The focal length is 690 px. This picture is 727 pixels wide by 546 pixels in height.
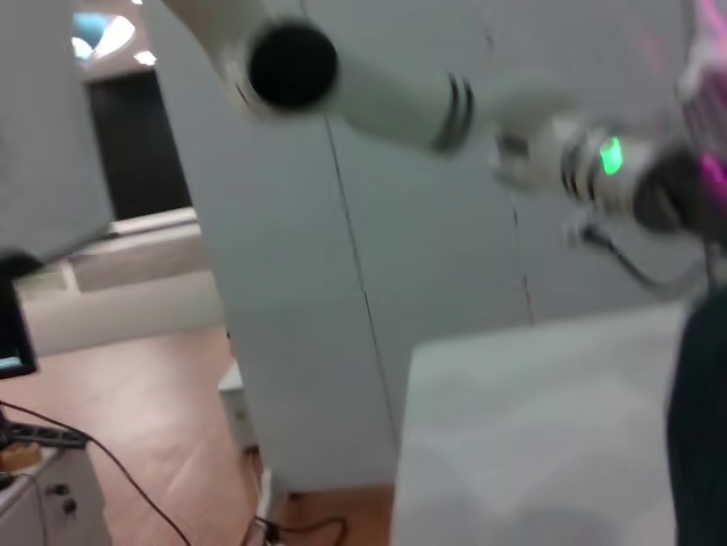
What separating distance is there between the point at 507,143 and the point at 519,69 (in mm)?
955

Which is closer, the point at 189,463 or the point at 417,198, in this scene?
the point at 417,198

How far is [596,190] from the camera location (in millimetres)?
448

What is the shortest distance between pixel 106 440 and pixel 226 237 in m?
1.167

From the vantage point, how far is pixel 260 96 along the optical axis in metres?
0.446

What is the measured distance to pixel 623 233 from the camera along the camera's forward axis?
1453 mm

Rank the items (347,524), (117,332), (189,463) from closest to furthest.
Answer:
(347,524)
(189,463)
(117,332)

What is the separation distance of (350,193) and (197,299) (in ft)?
7.867

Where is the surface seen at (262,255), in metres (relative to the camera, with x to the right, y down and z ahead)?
(-0.263, -0.050, 1.674)

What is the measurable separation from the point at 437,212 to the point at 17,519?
1021 millimetres

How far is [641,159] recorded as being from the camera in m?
0.421

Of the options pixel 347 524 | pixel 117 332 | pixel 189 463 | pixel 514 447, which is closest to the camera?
pixel 514 447

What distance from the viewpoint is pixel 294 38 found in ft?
1.439

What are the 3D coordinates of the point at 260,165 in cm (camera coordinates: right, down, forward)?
(-25.7, -25.7, 160.3)

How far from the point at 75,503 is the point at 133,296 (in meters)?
2.565

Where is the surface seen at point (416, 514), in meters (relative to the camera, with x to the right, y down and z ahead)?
(0.031, 0.161, 0.467)

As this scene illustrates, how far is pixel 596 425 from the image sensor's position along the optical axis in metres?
0.542

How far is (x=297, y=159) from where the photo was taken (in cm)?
157.8

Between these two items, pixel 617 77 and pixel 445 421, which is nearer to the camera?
pixel 445 421

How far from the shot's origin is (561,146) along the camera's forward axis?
18.77 inches

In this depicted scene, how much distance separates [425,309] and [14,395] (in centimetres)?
225.3

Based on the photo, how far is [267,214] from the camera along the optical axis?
5.369 feet

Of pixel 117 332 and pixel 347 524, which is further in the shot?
pixel 117 332
